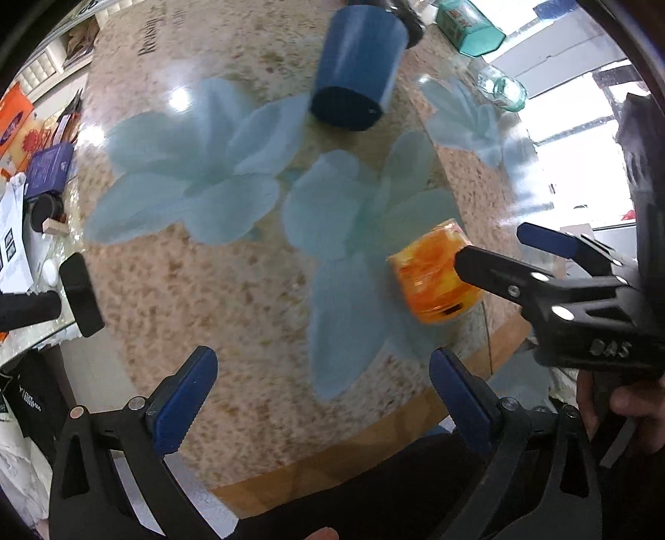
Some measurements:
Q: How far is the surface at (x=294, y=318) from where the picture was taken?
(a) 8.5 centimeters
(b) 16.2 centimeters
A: (b) 16.2 centimeters
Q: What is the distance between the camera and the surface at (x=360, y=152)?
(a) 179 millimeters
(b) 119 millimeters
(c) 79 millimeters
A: (a) 179 millimeters
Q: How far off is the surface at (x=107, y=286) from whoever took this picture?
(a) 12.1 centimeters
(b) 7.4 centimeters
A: (a) 12.1 centimeters
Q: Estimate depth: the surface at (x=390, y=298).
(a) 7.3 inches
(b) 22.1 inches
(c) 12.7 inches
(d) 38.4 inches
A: (a) 7.3 inches
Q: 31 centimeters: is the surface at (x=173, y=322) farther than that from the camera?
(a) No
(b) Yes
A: (a) No
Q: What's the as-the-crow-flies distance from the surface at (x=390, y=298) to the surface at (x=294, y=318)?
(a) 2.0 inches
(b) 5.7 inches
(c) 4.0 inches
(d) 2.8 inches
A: (d) 2.8 inches
